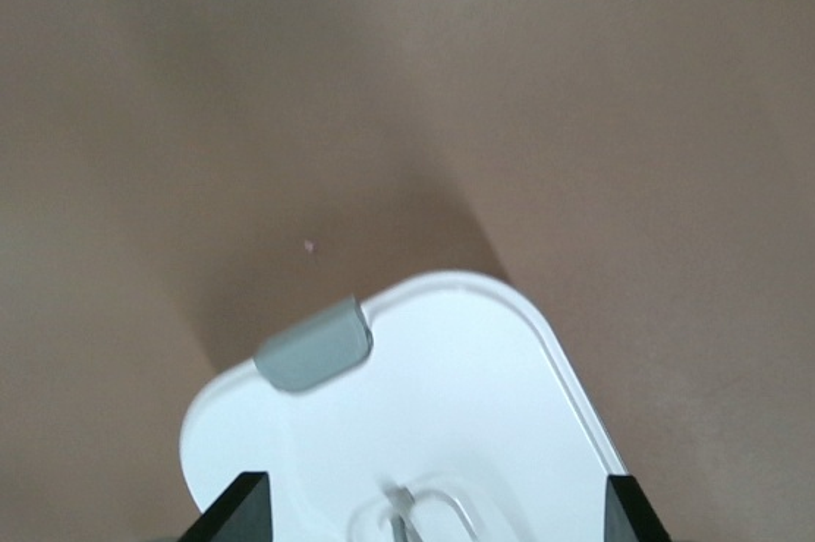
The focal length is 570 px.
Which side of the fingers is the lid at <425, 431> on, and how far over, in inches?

0.7 in left.

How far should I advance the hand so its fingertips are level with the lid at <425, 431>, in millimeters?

~150 mm.

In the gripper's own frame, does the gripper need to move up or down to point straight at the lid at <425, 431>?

Down.

